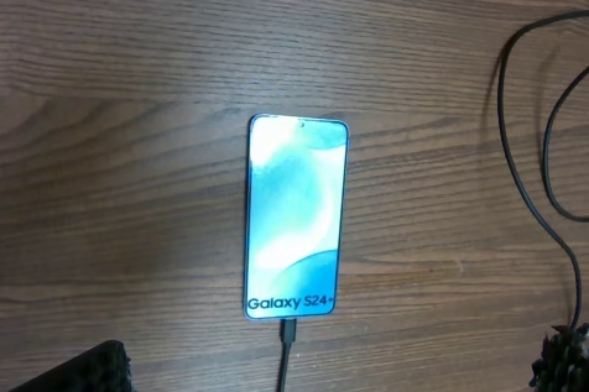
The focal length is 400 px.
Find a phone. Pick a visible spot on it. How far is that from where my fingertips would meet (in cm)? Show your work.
Where the fingertips would meet: at (320, 363), depth ≈ 9.5 cm
Phone: at (296, 145), depth ≈ 29.9 cm
Ahead = object depth − fingertip depth = 29.9 − 9.5 = 20.4 cm
Right of the fingertips ≈ -2.0 cm
Down from the fingertips ≈ -9.0 cm
Distance = √(ahead² + right² + down²) = √(20.4² + (-2.0)² + (-9.0)²) = 22.4 cm
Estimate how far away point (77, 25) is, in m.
0.250
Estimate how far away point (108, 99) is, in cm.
26.3
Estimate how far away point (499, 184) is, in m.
0.375
